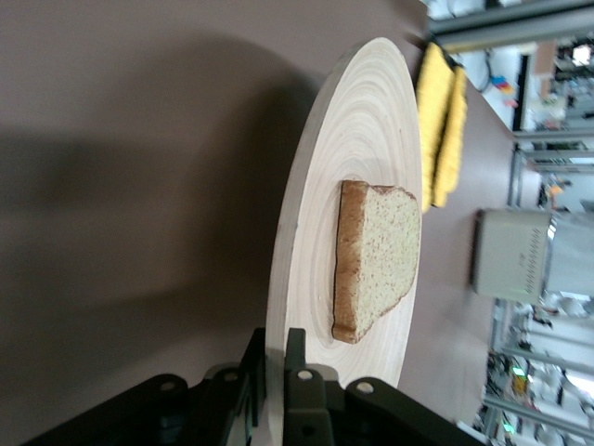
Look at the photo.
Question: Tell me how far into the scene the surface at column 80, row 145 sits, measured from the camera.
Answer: The camera is 15.7 cm from the surface at column 80, row 145.

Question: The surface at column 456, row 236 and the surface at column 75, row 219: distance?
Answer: It's about 78.5 cm.

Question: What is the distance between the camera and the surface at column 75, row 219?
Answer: I'd say 15.8 cm.

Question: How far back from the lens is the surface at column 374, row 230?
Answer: The surface at column 374, row 230 sits about 26.9 cm away.

